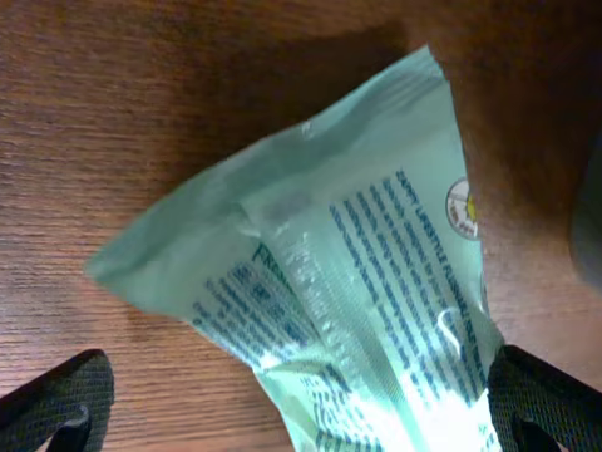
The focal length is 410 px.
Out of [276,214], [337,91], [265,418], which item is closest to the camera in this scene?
[276,214]

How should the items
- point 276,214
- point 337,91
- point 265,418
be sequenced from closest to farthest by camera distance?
1. point 276,214
2. point 337,91
3. point 265,418

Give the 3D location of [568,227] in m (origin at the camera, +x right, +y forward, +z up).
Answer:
(0.086, 0.128, -0.001)

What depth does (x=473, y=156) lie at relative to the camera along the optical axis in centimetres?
11.3

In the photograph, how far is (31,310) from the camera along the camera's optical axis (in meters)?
0.101

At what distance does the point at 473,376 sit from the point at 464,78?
2.93 inches

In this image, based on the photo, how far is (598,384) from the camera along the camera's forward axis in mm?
152

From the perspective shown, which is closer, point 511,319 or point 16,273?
point 16,273

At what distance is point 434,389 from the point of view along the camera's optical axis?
0.284 ft

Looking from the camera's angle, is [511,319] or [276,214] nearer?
[276,214]

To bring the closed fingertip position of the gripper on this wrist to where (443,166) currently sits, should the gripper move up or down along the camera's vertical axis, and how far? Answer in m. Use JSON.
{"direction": "up", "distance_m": 0.046}

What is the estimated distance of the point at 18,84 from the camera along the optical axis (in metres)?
0.086

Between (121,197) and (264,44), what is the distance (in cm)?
4.9

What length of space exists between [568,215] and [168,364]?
0.129 m

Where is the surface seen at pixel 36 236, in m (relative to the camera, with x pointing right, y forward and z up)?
(-0.062, 0.096, -0.003)

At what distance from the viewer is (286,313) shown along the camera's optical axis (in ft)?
0.274

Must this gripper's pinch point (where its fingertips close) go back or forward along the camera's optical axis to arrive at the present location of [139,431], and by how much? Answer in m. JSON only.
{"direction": "forward", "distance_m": 0.021}

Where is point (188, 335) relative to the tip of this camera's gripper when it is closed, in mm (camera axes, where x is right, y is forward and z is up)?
(-31, 16, 4)

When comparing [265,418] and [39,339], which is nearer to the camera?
[39,339]

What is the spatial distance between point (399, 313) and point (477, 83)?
0.067 metres

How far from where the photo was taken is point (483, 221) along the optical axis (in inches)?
4.74

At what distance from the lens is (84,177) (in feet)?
0.309

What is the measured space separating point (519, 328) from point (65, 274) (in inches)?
5.44

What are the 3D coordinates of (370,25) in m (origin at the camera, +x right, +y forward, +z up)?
(0.017, 0.098, 0.048)

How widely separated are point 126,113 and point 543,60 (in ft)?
0.359

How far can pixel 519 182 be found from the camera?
0.119m

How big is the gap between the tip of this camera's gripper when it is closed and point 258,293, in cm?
2.5
